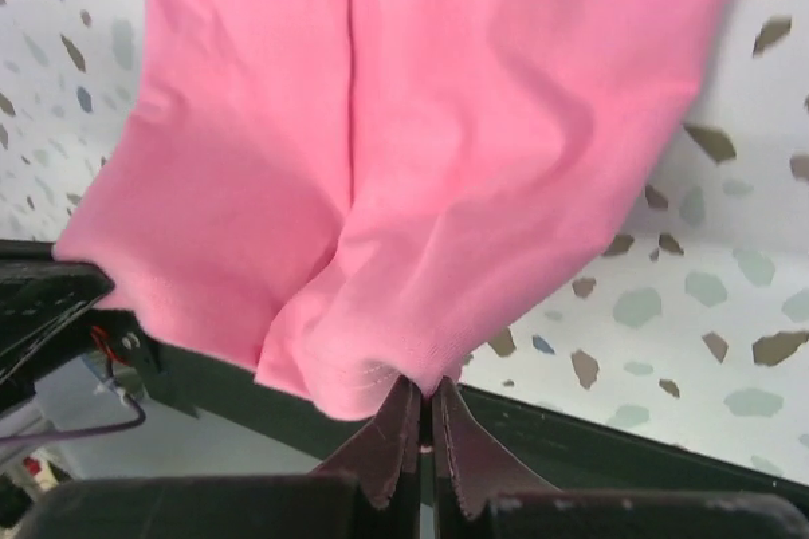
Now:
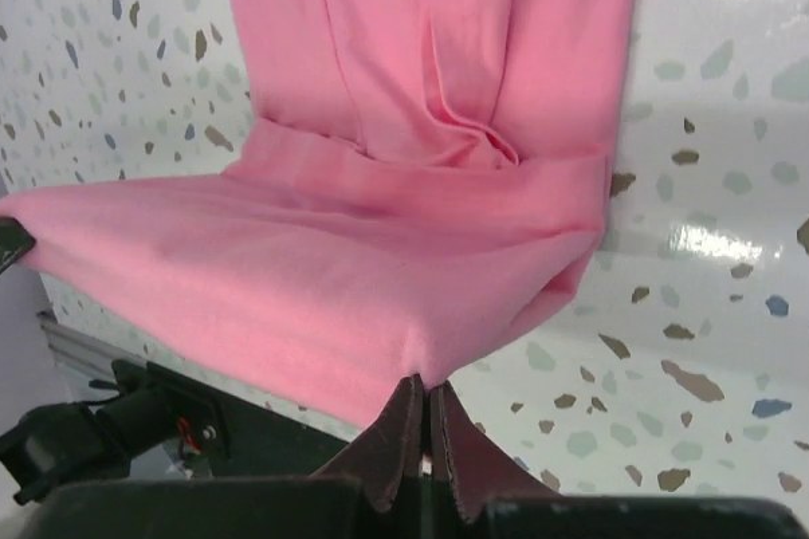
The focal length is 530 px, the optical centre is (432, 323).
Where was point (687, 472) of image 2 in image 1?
[804, 335]
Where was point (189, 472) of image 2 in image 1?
[122, 391]
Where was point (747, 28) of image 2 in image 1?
out of view
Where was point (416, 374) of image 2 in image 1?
moved
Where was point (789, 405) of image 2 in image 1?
out of view
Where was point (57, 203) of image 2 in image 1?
out of view
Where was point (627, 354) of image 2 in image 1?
[730, 154]
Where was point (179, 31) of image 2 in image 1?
out of view
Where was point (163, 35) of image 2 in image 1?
out of view
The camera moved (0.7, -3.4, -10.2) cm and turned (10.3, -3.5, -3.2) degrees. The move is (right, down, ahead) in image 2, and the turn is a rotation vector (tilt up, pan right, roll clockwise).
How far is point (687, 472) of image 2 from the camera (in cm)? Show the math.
Match in image 1: (804, 335)
Lens distortion: small
Corrected for the turn = (804, 335) rotated by (-10.3, 3.5, 3.2) degrees = (861, 458)
Parallax in x = 861 - 687 = 174 px
Pixels from centre = 861 - 432 = 429 px
Depth = (focal length · move right - pixels from centre · move ahead) / parallax = (530 · 0.7 - 429 · (-10.2)) / 174 = (371 - (-4375.8)) / 174 = 4746.8 / 174 = 27.3 cm
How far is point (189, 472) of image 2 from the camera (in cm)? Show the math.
Match in image 1: (122, 391)
Lens distortion: small
Corrected for the turn = (122, 391) rotated by (-10.3, 3.5, 3.2) degrees = (148, 470)
Parallax in x = 148 - 189 = -41 px
Pixels from centre = 148 - 432 = -284 px
Depth = (focal length · move right - pixels from centre · move ahead) / parallax = (530 · 0.7 - (-284) · (-10.2)) / (-41) = (371 - 2896.8) / (-41) = -2525.8 / (-41) = 61.6 cm
